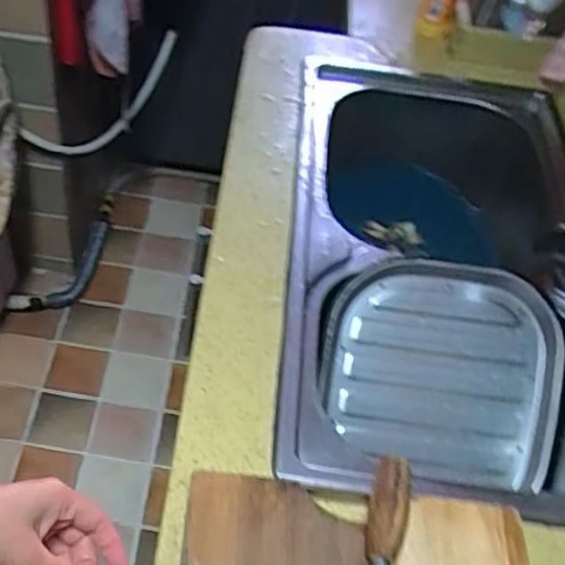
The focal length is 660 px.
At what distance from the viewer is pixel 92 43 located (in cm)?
143.8

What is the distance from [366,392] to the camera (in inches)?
33.78

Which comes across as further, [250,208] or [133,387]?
[133,387]

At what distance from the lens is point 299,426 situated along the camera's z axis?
2.219ft

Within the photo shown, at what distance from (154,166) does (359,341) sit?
147.0 cm

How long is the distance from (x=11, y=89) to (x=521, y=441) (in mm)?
1234

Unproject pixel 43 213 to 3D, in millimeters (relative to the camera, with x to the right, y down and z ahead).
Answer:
(-643, -185, 1732)

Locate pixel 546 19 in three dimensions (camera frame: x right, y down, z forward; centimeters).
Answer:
(26.5, -26.5, 78.8)

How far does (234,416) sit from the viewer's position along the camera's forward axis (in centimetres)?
66.4

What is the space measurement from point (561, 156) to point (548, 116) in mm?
78

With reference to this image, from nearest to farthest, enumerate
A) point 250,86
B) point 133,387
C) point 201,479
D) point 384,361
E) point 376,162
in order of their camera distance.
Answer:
point 201,479 → point 384,361 → point 250,86 → point 376,162 → point 133,387

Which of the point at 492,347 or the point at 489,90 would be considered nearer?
the point at 492,347

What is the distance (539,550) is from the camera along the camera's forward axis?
2.045 ft

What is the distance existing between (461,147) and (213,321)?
0.63 meters

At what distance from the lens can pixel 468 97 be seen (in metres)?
1.11

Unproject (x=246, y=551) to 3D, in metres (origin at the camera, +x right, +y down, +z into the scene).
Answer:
(-0.030, 0.227, 0.530)

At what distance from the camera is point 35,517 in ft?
1.27

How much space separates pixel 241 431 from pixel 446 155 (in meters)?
0.71

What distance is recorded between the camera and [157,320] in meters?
1.80

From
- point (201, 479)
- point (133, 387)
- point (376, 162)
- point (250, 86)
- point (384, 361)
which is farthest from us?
point (133, 387)

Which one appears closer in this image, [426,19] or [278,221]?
[278,221]

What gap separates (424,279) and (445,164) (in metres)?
0.41

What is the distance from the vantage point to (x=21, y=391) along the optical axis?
5.185 ft
